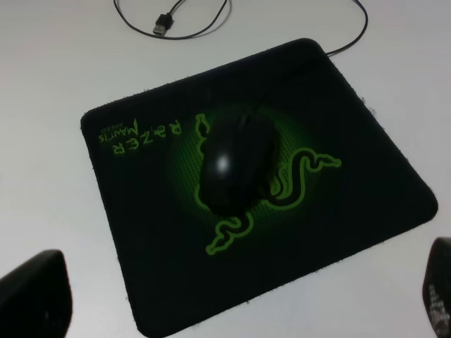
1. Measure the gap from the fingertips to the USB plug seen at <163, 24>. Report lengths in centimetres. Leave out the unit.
44.6
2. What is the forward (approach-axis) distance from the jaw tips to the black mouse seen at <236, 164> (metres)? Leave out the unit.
0.238
